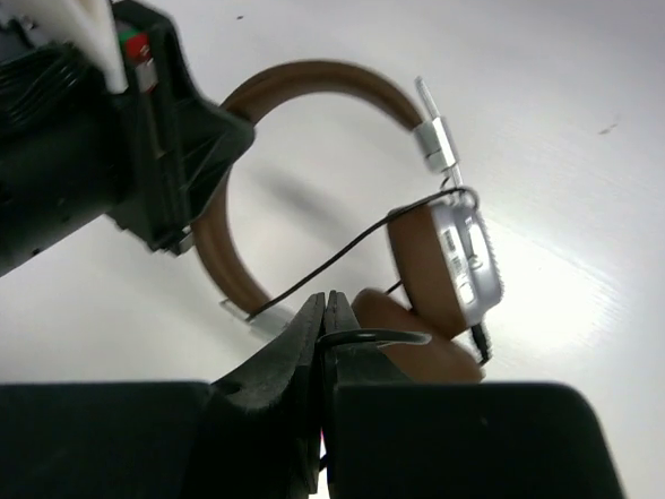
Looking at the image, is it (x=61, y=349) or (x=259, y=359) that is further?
(x=61, y=349)

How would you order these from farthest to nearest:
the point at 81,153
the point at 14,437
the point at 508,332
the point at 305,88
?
the point at 508,332
the point at 305,88
the point at 81,153
the point at 14,437

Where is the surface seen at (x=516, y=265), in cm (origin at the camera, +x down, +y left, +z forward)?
(1.4, -16.2, 38.9)

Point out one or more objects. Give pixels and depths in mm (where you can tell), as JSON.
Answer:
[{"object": "silver ear cup", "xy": [468, 252], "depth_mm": 212}, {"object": "thin dark cord", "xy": [344, 250]}, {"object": "headphones", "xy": [308, 83], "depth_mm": 235}]

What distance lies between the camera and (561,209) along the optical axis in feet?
1.29

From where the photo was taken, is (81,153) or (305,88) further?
(305,88)

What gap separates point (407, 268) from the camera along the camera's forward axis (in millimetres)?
218

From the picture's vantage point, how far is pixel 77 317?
416 mm

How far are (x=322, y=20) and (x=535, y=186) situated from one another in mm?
260

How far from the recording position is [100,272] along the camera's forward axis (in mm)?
420

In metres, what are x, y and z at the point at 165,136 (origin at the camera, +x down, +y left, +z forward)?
(-0.042, 0.062, 0.167)

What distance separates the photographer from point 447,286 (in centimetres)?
21.0

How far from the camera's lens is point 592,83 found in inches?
16.01

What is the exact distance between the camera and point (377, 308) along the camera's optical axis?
0.22 metres

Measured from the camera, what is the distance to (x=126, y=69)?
0.459ft

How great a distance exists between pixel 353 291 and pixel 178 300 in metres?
0.16

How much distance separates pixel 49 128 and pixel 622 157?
0.44 metres

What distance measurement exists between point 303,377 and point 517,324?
0.35 m
